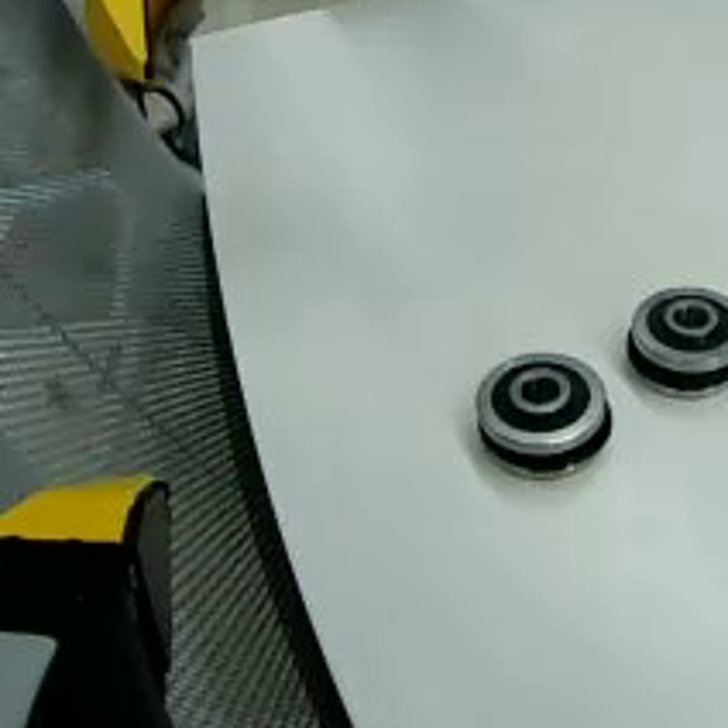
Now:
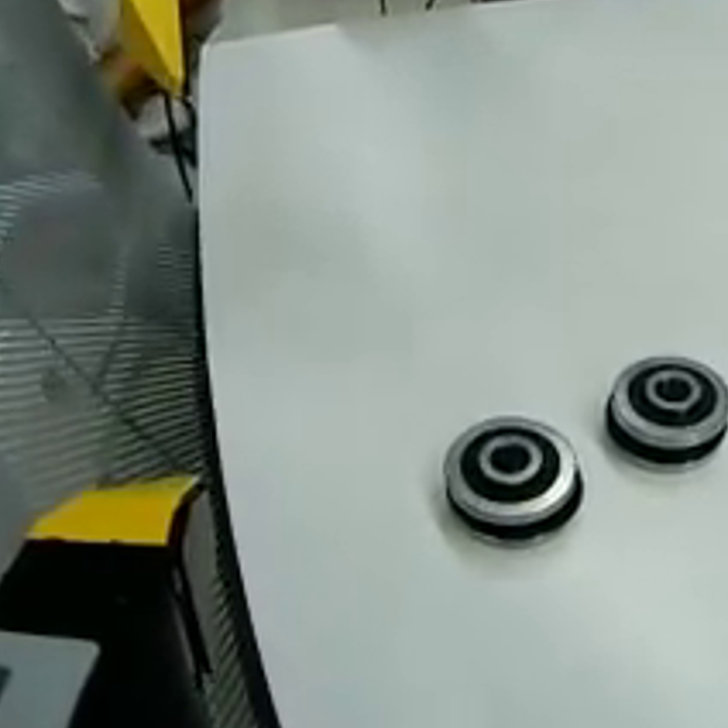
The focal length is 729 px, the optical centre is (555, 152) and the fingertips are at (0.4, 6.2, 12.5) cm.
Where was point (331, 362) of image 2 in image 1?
[350, 314]
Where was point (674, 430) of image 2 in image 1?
[695, 355]
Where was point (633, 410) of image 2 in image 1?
[654, 338]
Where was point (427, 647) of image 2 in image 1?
[471, 580]
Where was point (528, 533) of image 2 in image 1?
[560, 463]
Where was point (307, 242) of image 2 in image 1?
[306, 207]
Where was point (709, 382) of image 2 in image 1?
[725, 309]
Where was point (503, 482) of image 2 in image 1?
[534, 413]
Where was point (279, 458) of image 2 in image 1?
[312, 405]
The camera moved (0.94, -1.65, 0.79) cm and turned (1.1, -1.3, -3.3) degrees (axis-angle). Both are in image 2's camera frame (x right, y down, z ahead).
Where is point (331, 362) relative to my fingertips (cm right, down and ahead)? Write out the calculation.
Match in image 1: (350, 314)
Lens distortion: too large to triangulate
Estimated depth: about 27.7 cm
Right of the camera: about -9.1 cm
Down from the camera: about 8.5 cm
Offset = (right, down, depth) - fingertips = (-9.1, 8.5, 27.7) - (0.4, 6.2, 12.5) = (-9.5, 2.3, 15.2) cm
If I closed now, would that point be between the fingertips? no
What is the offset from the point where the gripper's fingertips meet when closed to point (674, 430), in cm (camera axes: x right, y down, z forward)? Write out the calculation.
Match in image 1: (695, 355)
Lens distortion: too large to triangulate
Estimated depth: about 22.9 cm
Right of the camera: about 4.0 cm
Down from the camera: about 9.3 cm
Offset = (right, down, depth) - fingertips = (4.0, 9.3, 22.9) - (0.4, 6.2, 12.5) = (3.6, 3.1, 10.4) cm
If I closed now, would that point be between the fingertips? no
